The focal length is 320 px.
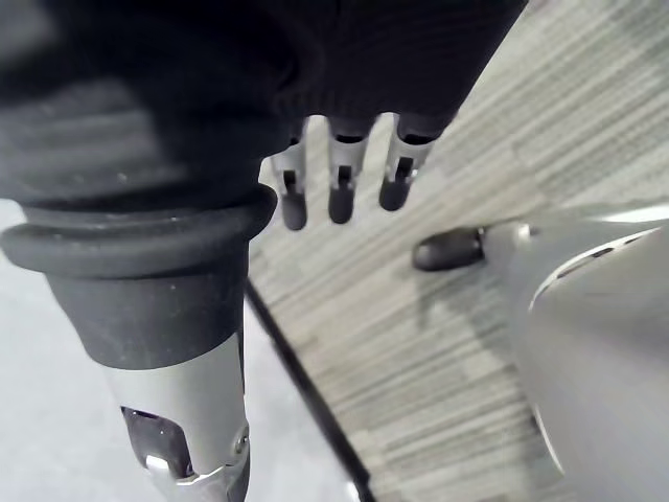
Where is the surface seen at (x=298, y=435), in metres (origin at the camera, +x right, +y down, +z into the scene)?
(-0.049, 0.317, 0.574)

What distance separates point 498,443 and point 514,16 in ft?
2.117

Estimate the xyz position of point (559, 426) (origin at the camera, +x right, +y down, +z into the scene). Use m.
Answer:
(0.100, 0.070, 0.132)

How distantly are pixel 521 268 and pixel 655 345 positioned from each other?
4.19 inches

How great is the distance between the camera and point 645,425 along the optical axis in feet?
0.329

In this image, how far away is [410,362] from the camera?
1.908 feet

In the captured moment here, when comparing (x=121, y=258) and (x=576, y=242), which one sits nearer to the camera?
(x=121, y=258)

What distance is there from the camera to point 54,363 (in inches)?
13.70

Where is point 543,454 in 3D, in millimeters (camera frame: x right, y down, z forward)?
(358, 314, 507)

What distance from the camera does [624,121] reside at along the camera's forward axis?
0.435m

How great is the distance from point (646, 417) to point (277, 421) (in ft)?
1.779

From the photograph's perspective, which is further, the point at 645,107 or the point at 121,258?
the point at 645,107

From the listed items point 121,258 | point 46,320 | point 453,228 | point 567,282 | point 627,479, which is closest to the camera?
point 121,258

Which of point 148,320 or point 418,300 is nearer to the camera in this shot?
point 148,320

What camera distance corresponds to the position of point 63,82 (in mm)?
36

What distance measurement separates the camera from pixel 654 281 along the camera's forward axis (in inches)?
4.67

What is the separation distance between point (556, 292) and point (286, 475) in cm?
51.6

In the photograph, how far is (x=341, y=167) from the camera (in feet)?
0.545

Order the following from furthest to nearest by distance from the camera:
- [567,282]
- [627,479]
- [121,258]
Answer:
[567,282] → [627,479] → [121,258]

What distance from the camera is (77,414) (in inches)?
13.38

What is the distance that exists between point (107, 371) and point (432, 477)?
0.687m

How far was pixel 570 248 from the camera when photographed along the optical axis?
178 mm
